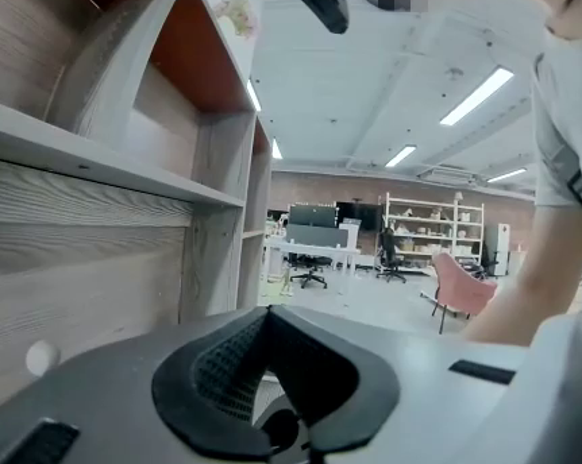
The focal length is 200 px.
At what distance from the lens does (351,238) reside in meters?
2.681

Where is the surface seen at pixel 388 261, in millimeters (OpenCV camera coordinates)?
(2067, 638, 4173)

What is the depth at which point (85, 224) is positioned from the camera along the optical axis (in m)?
0.179

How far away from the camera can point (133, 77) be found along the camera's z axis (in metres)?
0.100

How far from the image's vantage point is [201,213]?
40.0 cm

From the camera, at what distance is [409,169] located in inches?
183.73

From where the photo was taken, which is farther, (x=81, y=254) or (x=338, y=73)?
(x=338, y=73)

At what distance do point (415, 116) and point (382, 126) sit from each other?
0.585m

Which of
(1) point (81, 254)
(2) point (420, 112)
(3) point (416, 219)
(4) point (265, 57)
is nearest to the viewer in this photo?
(1) point (81, 254)

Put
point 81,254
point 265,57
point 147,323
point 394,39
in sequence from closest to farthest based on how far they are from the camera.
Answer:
1. point 81,254
2. point 147,323
3. point 394,39
4. point 265,57

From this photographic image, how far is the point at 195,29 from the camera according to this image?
167 mm

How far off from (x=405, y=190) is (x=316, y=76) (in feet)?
12.654

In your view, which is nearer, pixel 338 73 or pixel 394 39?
pixel 394 39

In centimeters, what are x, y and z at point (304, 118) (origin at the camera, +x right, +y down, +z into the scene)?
(26.3, -193.6, 313.8)

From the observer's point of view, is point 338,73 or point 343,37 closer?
point 343,37

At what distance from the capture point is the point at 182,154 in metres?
0.362

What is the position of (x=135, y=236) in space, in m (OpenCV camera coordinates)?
(-0.250, 0.013, 0.275)

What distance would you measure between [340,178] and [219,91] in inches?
194.28

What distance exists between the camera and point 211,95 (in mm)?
325

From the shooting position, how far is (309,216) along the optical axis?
8.788 ft

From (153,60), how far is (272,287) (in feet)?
9.023

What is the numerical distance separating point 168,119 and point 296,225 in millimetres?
2368

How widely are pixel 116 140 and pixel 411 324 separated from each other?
9.759 ft
